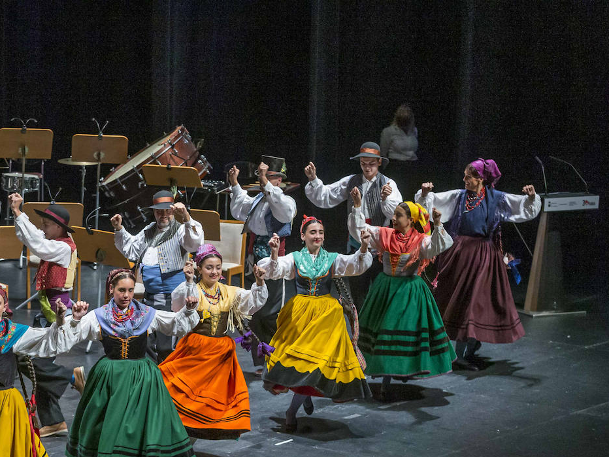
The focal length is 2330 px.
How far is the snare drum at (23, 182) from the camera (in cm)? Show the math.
Opposite edges: (1, 182), (40, 185)
Actual size ≈ 35.0 cm
Apparent size = √((40 - 1)² + (185 - 182)²) = 39 px
Depth = focal length × actual size / apparent size = 2330 × 35.0 / 39 = 2091.0 cm
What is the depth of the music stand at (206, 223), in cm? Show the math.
Opposite edges: (190, 216), (219, 216)
Actual size ≈ 20.9 cm
Apparent size = 219 - 190 = 29 px
Depth = focal length × actual size / apparent size = 2330 × 20.9 / 29 = 1679.2 cm
